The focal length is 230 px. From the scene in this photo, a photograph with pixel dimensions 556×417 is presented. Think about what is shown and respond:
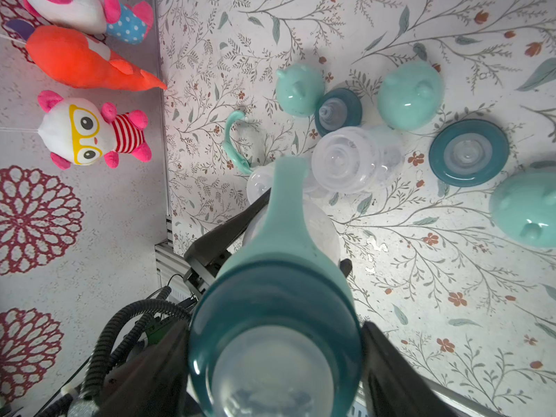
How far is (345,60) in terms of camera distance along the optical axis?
319 mm

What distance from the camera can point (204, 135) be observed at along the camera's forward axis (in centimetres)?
50.8

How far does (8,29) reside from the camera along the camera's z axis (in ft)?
1.36

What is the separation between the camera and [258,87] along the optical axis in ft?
1.34

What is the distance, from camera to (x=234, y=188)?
0.48 meters

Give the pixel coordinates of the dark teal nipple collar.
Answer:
[274,299]

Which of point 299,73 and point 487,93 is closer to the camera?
point 487,93

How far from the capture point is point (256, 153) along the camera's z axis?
1.429 feet

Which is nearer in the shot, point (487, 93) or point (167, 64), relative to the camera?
point (487, 93)

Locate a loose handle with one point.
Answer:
(230,145)

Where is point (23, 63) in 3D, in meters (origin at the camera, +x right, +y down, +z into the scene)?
(-0.493, -0.262, 0.439)

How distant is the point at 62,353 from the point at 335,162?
78.2 cm

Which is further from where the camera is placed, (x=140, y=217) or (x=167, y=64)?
(x=140, y=217)

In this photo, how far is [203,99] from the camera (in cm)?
49.4

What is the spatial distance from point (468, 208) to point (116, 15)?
2.229 ft

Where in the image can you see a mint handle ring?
[283, 223]

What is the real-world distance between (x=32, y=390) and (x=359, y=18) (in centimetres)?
94.6

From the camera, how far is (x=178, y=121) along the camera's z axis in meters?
0.56

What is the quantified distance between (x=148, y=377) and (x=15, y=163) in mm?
632

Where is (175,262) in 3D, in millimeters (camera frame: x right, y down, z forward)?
(-295, 144, 667)
